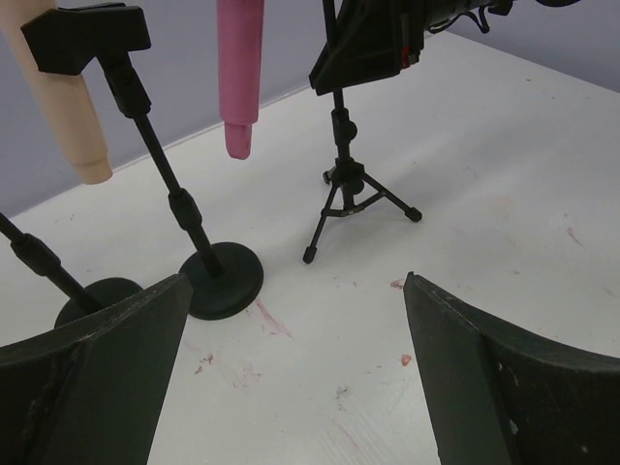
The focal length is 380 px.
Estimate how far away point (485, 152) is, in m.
0.585
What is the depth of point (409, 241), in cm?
48.7
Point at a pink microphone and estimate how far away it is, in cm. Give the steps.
Pixel: (238, 68)
Edges: (219, 79), (260, 79)
Apparent size = 260 - 219 = 41 px
Physical size ≈ 3.1 cm
Distance from the camera = focal length × physical size / apparent size = 380 × 3.1 / 41 = 28.7 cm
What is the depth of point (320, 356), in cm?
40.0
